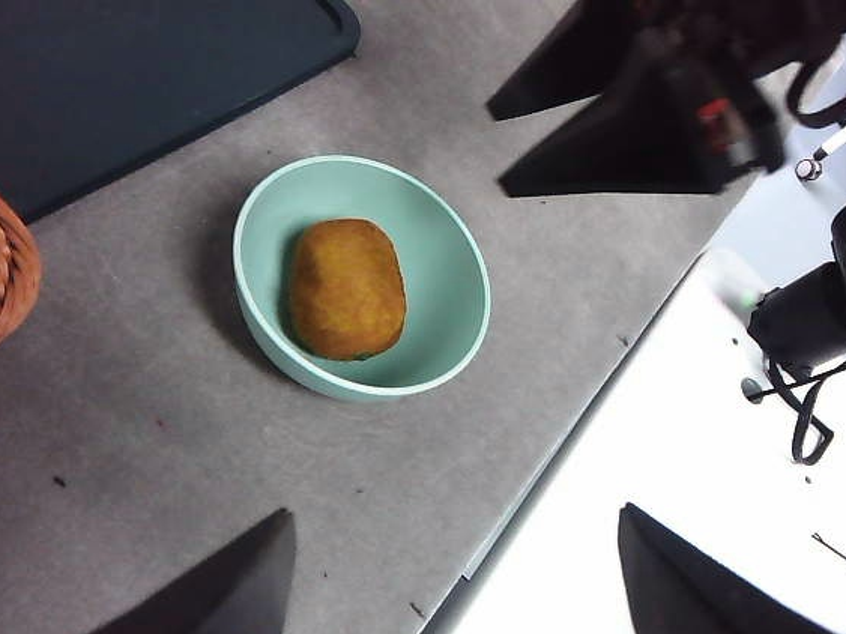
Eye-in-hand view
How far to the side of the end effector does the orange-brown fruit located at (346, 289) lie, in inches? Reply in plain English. The side offset from the fingertips to the orange-brown fruit located at (346, 289) works out to 2.1 in left.
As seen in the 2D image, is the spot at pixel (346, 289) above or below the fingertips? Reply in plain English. In the 2D image, the spot at pixel (346, 289) is above the fingertips.
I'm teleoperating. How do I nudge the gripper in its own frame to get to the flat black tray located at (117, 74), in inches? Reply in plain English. The hand-frame displacement from the fingertips to the flat black tray located at (117, 74) is 6.8 in left, 3.4 in up and 10.5 in forward.
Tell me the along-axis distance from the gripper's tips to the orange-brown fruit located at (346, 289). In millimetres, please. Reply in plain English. The approach-axis offset between the TCP and the orange-brown fruit located at (346, 289) is 196 mm.
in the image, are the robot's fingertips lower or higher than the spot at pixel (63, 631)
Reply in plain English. The robot's fingertips are higher in the image.
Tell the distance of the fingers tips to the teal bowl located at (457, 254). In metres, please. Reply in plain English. Measured from the fingertips, the teal bowl located at (457, 254) is 0.239 m away.
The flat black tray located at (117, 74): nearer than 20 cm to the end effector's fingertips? No
